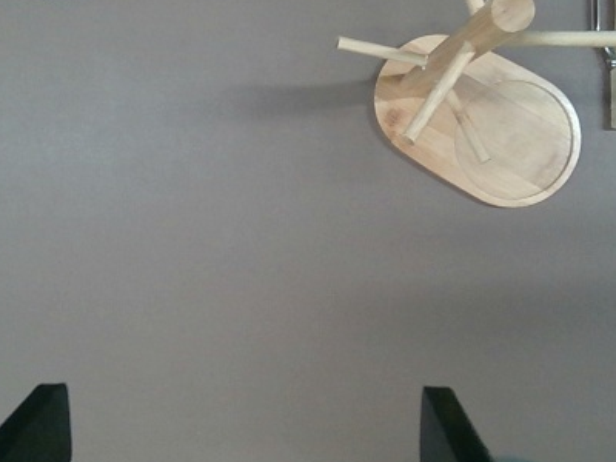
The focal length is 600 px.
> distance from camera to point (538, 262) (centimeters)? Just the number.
63
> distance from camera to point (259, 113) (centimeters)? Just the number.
61
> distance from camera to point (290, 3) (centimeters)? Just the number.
60
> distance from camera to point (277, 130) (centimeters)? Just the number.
61
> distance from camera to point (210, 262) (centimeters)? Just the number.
62
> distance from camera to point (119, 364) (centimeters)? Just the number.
63
